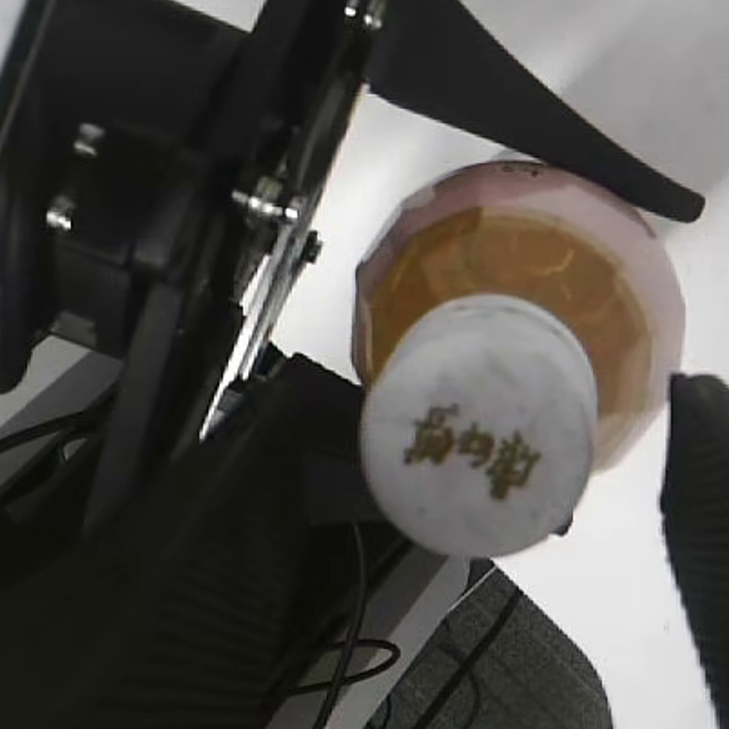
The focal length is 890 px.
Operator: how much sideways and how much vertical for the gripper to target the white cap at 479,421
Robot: 0.1 cm left and 1.0 cm up, then it's aligned.
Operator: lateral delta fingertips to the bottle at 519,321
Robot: Looks like 0.4 cm right.
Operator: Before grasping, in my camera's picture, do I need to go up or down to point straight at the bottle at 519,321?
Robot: Shift up.
